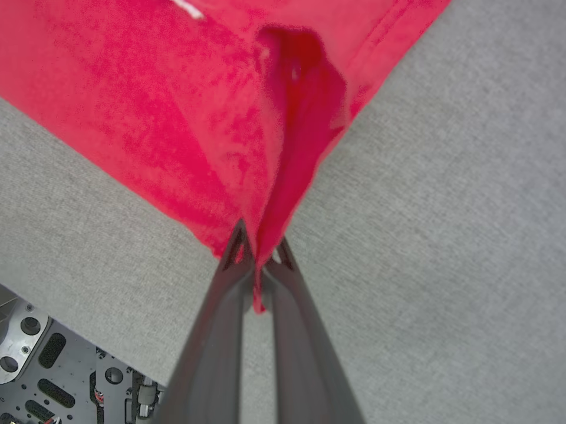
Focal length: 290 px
Could you tell me how far apart the surface at (407,172) and the surface at (463,53) really are? Answer in mm.
Answer:
~58 millimeters
Find the distance between the surface at (231,174) and the surface at (518,130). Answer in mm.
Answer:
~136 millimeters
Depth to the surface at (463,53), please. Answer in mm.
Answer:
~134 millimeters
Less than 300 millimeters between the lens and the surface at (21,122)? (Y/N)
Answer:
Y
From where this photo was taken, how far away is the surface at (518,130)? Answer in mm.
Answer:
~143 millimeters
Compute the depth of the surface at (231,174) in camera coordinates. Answer in mm.
Answer:
~131 millimeters
Looking at this photo, what's the depth of the surface at (5,189)? Answer in mm.
Answer:
~134 millimeters
